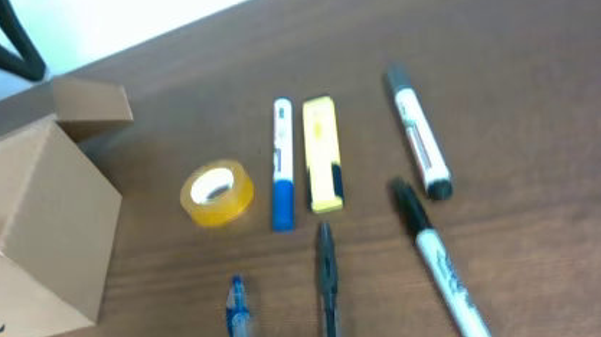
Q1. Looking at a see-through print of this image from behind, is the yellow tape roll to the left or right of the black cap at pixel 408,206?
A1. Right

Q2. If something were placed exactly halfway between the yellow tape roll and the black cap at pixel 408,206, would it appear to the left of the yellow tape roll?
A2. No

